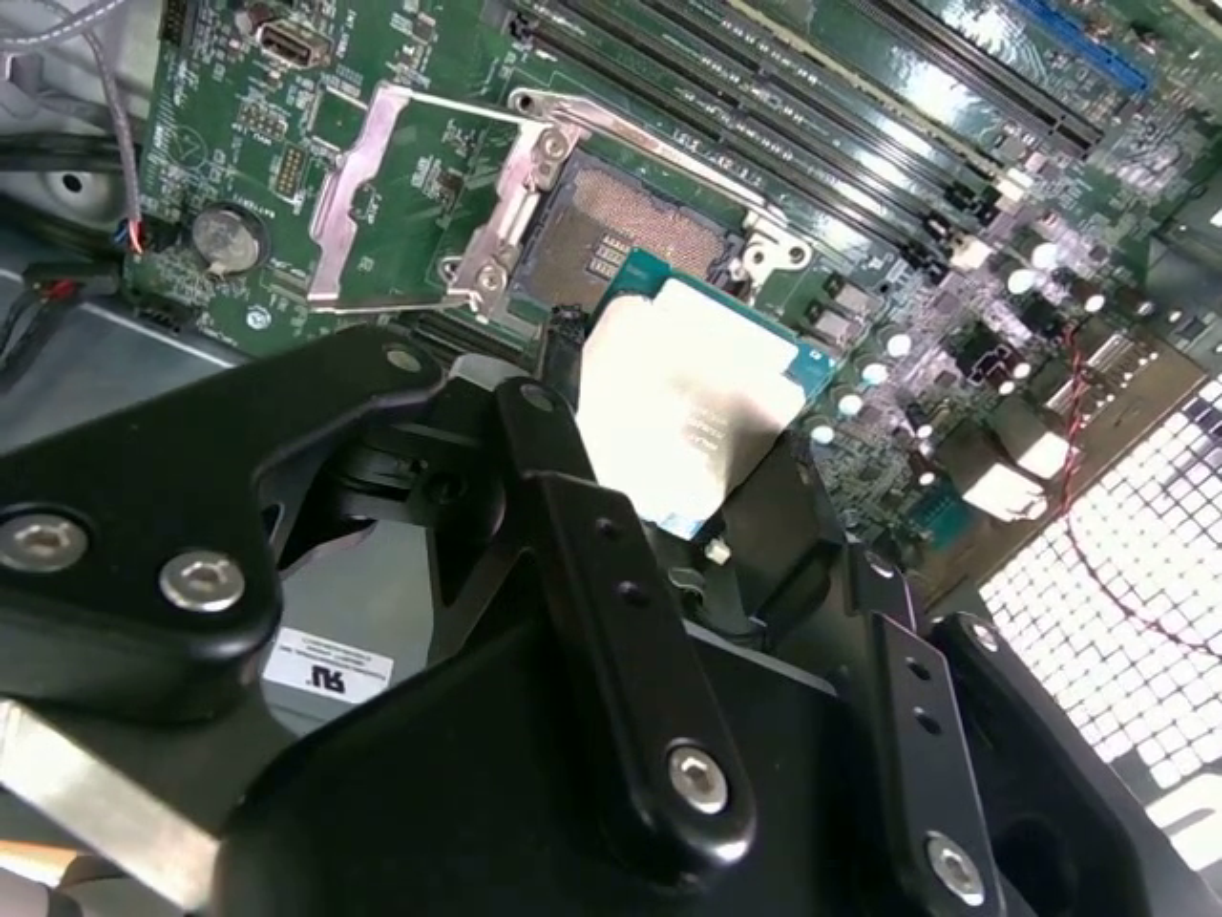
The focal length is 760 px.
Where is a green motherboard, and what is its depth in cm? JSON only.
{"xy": [930, 142], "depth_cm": 21.7}
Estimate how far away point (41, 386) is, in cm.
21.2
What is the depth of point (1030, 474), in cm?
25.3
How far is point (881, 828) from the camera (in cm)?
6.9
